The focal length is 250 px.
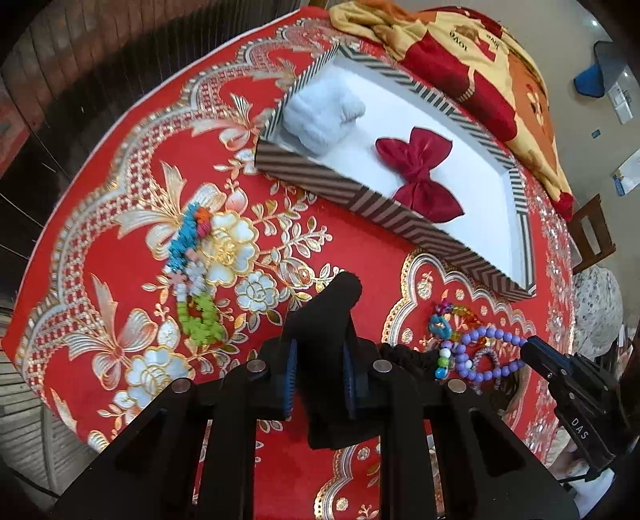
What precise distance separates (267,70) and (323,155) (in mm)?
149

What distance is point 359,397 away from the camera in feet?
0.22

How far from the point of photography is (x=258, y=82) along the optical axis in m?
0.21

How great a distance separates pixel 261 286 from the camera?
161mm

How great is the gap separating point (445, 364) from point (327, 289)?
126 millimetres

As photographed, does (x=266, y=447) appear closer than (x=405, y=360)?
Yes

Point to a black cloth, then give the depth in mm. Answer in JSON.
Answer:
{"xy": [324, 319], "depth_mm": 105}

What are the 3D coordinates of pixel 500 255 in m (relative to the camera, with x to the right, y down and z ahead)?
(0.232, -0.008, 0.249)

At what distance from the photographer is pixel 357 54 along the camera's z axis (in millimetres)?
234

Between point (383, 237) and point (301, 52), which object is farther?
point (301, 52)

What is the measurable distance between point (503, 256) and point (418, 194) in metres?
0.17

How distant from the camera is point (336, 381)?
4.03 inches

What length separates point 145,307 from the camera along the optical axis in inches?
5.27

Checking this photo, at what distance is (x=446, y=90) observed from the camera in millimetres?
329

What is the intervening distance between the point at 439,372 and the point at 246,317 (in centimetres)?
15.2

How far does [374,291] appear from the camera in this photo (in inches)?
7.27

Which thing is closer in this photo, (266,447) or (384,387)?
(384,387)

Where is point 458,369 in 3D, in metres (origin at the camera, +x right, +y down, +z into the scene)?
(0.126, 0.096, 0.179)
